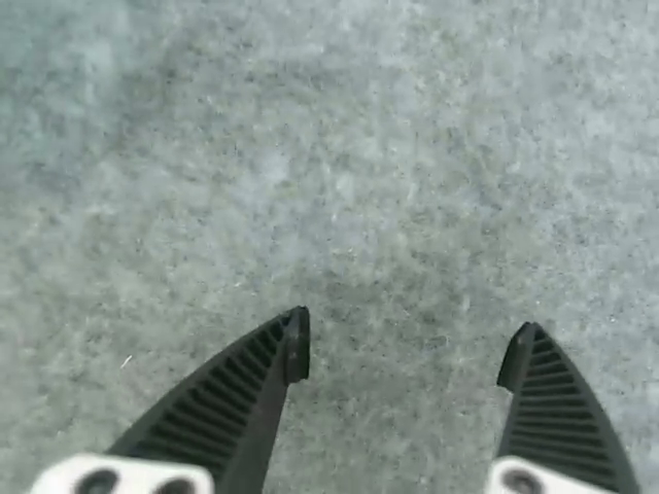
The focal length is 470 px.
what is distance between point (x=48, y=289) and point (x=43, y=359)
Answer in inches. 0.8 inches
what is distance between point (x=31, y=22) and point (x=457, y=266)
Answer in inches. 6.1 inches
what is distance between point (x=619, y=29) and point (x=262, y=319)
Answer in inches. 7.2 inches
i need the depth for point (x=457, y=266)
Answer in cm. 16.2 centimetres
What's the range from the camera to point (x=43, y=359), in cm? 13.2 centimetres
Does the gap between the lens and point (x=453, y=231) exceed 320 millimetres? no
